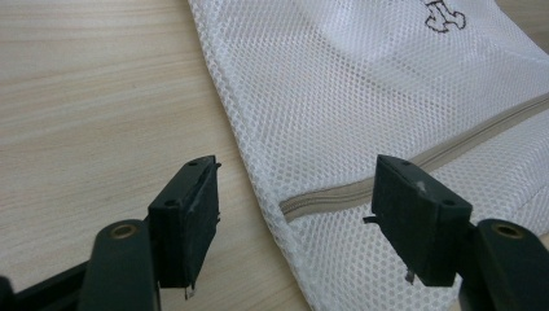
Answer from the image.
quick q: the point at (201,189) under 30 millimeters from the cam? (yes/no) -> no
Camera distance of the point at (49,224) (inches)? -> Approximately 5 inches.
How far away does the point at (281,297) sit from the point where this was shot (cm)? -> 13 centimeters.
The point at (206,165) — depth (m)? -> It's about 0.09 meters away.
